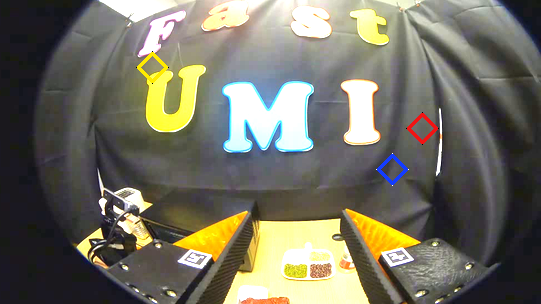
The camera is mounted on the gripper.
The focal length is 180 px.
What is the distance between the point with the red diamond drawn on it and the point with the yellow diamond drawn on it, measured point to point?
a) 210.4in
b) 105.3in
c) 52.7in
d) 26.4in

c

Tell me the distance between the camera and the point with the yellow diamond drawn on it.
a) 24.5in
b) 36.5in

a

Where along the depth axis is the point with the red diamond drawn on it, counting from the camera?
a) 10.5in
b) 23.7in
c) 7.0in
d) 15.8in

b

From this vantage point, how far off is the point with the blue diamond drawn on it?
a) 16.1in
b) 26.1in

b

